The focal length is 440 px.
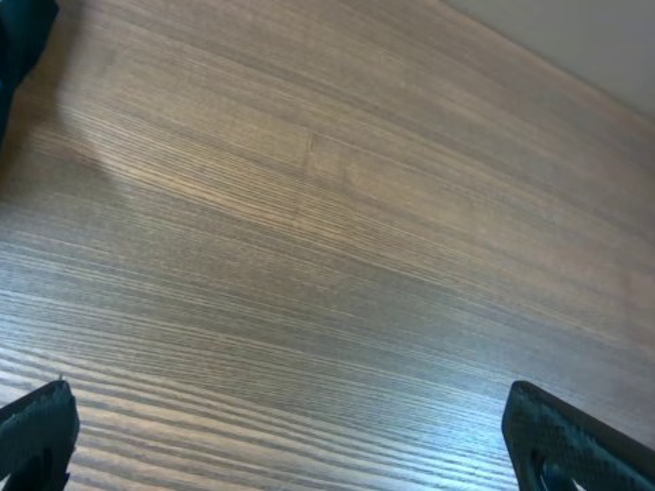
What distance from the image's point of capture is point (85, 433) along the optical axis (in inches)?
8.72

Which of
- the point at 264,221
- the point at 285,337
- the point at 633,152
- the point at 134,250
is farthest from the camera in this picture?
the point at 633,152

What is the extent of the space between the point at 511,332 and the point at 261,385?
226mm

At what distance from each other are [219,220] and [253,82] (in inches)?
5.26

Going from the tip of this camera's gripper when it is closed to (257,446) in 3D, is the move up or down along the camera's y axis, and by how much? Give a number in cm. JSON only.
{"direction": "down", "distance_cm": 8.5}

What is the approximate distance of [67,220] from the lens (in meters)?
0.26

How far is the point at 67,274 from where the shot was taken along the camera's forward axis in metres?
0.24

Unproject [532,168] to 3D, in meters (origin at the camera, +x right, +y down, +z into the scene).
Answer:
(0.220, -0.083, 0.492)

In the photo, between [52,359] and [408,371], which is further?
[408,371]

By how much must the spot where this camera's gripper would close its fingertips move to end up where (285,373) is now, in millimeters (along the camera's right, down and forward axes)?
(-19, 48, 189)

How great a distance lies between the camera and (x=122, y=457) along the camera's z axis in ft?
0.74

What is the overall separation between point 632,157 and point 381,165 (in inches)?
16.14

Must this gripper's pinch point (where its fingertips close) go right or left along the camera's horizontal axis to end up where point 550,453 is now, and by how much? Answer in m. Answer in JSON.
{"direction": "right", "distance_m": 0.048}

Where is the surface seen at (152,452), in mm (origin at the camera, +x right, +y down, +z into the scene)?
(-95, 113, 233)

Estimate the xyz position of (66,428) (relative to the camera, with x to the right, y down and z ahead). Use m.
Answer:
(-0.054, 0.038, 0.087)

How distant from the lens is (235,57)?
1.199 ft

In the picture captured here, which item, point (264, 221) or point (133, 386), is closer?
point (133, 386)

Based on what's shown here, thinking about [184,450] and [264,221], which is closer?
[184,450]

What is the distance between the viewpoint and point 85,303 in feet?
0.80

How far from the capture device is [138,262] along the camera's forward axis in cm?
26.7

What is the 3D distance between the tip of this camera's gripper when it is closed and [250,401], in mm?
187

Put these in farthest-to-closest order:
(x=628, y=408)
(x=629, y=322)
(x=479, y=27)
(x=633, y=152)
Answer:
(x=633, y=152)
(x=479, y=27)
(x=629, y=322)
(x=628, y=408)

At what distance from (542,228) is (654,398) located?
0.615 feet

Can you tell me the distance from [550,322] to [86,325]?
0.38 meters

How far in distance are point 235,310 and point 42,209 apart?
0.432 feet

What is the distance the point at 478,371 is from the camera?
35.4 cm

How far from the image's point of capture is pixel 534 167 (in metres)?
0.49
